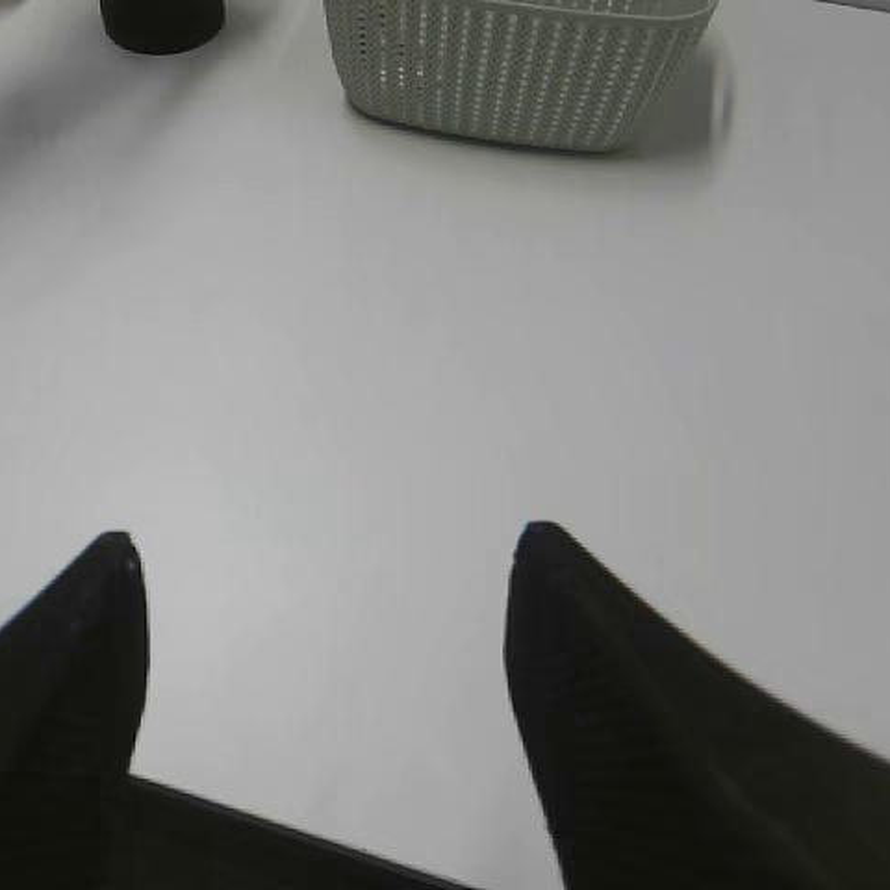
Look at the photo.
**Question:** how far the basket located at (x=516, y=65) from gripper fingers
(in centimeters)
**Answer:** Looks like 40.8 centimeters.

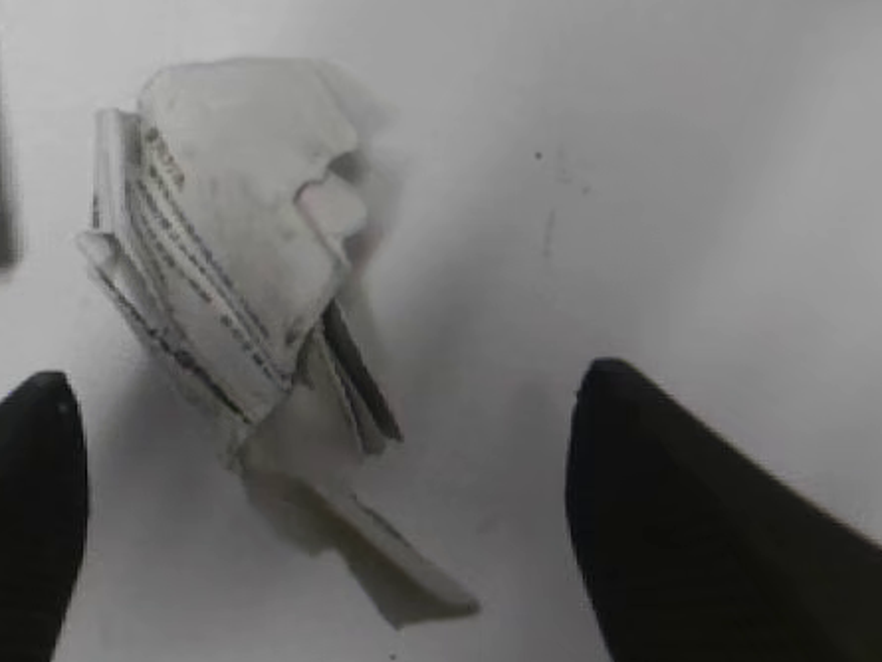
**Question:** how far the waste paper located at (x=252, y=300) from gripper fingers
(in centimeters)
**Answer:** Looks like 3.2 centimeters.

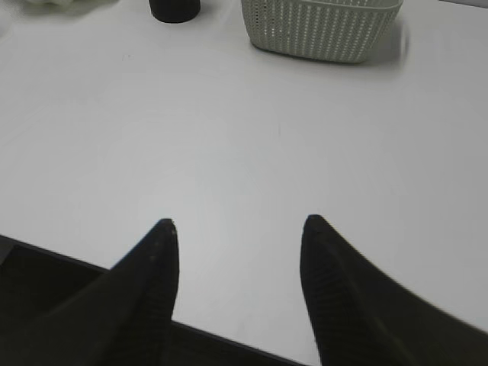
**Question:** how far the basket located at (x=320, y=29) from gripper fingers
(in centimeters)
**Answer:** Looks like 41.0 centimeters.

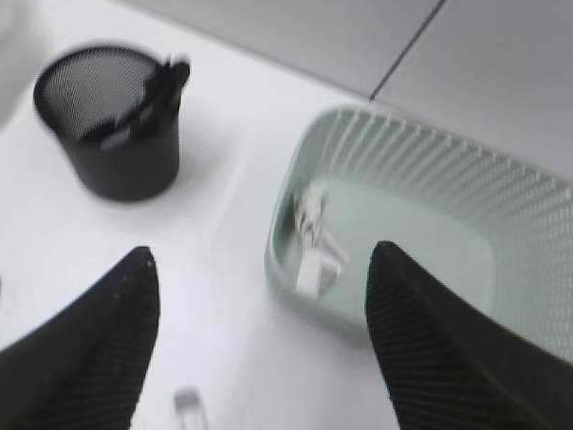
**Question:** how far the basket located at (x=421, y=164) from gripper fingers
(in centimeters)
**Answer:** Looks like 26.4 centimeters.

